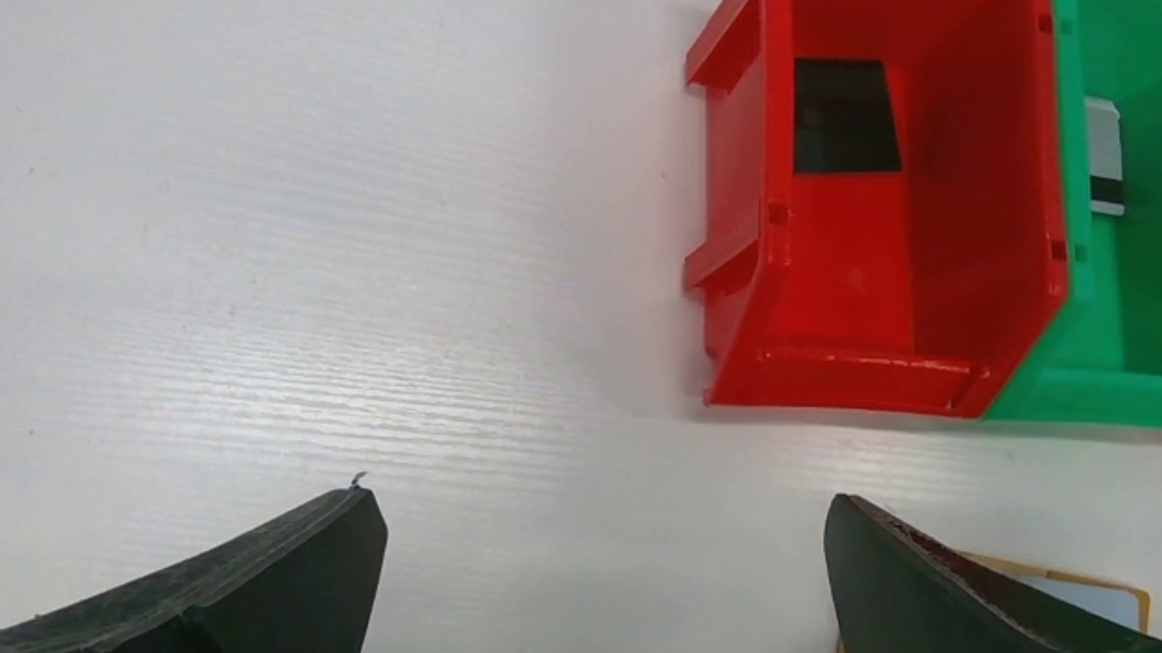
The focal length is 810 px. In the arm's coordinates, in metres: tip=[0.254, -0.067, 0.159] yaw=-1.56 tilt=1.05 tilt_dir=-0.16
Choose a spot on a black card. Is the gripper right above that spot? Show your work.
Black card: at (846, 117)
Going straight down, the gripper lands at: (498, 517)
Gap right in the image ~ 0.149 m
Gap up in the image ~ 0.176 m
Image right, in the arm's axes = (cos(yaw), sin(yaw)) = (cos(-1.56), sin(-1.56)) = (0.011, -1.000)
Image up, in the arm's axes = (-sin(yaw), cos(yaw)) = (1.000, 0.011)
Move = gap right * image right + gap up * image up = 0.149 * (0.011, -1.000) + 0.176 * (1.000, 0.011) = (0.178, -0.147) m
Goal = tip + move = (0.254, -0.067) + (0.178, -0.147) = (0.432, -0.214) m
Distance to move = sqrt(0.178**2 + (-0.147)**2) = 0.231 m
Lined up (within 0.02 m)? 0.231 >= 0.02, so no
